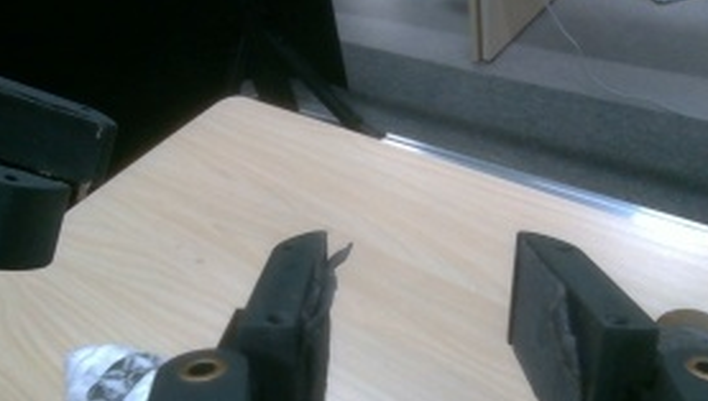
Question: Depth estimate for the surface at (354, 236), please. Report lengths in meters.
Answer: About 0.466 meters.

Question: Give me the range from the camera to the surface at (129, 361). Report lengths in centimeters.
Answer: About 17.1 centimeters.

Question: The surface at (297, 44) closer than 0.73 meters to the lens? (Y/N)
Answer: N.

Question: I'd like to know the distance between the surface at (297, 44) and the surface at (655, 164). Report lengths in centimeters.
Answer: About 96.3 centimeters.

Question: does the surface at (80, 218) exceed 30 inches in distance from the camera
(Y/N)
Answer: N.

